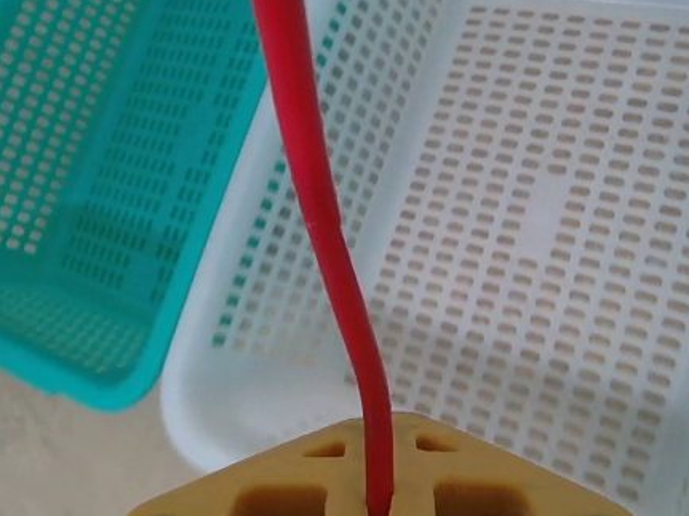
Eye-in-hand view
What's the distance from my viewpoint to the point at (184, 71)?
roughly 49.6 cm
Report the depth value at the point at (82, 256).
roughly 50.2 cm
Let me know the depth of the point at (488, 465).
roughly 7.6 cm
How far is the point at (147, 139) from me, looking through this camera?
roughly 49.9 cm
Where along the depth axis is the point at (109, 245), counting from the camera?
roughly 49.1 cm
